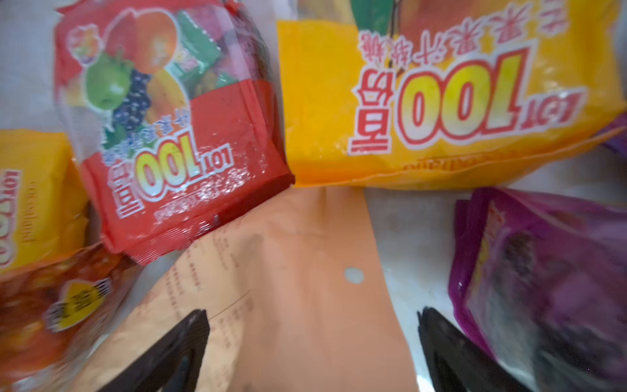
What is the separation between the fingertips and the yellow snack at (486,94)? Answer in a sentence. Right now, the yellow snack at (486,94) is 0.105 meters from the gripper tips.
